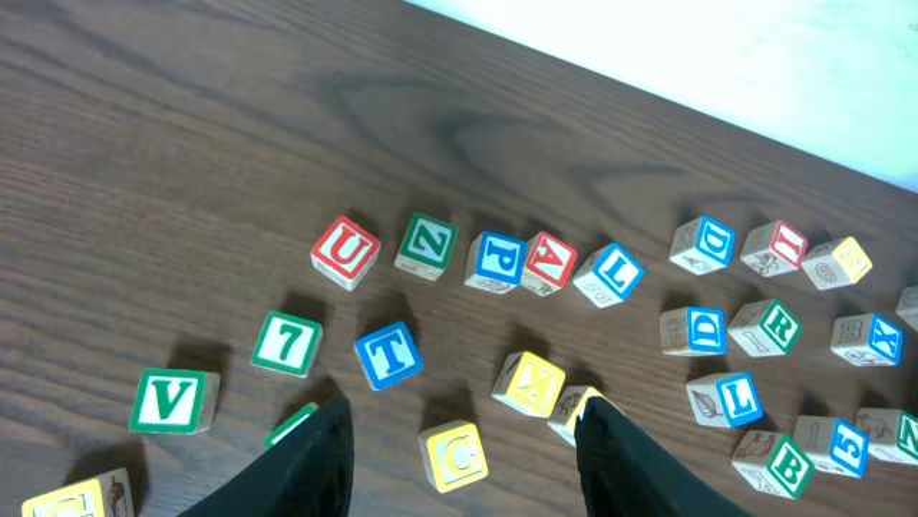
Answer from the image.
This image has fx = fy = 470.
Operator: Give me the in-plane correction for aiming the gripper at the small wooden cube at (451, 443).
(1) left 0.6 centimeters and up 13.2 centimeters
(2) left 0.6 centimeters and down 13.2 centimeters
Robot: 2
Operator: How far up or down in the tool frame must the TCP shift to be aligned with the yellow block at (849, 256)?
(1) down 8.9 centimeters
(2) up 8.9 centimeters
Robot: 1
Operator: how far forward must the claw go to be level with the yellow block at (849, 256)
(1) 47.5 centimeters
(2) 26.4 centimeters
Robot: 2
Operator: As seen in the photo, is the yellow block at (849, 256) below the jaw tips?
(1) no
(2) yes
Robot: 1
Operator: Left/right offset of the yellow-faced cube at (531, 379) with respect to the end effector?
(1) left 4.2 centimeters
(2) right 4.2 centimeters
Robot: 2
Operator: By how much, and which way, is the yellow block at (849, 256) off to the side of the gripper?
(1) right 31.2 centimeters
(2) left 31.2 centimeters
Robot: 1
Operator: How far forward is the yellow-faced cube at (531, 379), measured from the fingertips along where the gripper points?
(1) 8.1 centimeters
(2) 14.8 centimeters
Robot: 2
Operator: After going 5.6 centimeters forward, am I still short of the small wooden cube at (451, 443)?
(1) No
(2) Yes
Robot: 2
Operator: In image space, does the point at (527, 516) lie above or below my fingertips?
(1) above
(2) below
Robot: 2
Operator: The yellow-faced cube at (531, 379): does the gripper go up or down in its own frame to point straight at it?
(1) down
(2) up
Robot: 1
